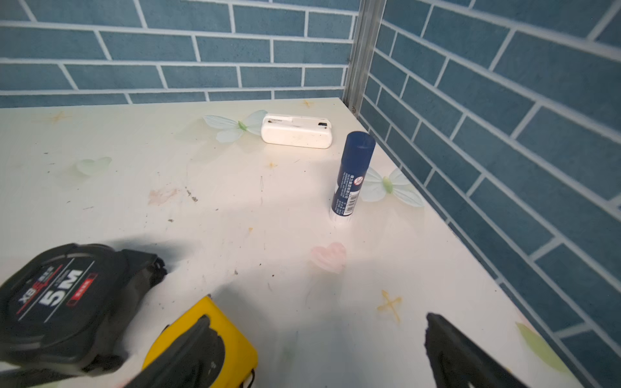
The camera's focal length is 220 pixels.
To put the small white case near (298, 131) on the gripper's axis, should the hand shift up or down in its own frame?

Up.

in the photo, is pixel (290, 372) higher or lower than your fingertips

Lower.

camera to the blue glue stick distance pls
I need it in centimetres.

19.7 cm.

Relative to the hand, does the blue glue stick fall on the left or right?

Right.

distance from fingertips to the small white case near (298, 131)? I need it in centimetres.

26.9 cm.

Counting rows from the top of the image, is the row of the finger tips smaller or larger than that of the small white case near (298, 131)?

Larger.

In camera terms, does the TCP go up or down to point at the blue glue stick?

Up.

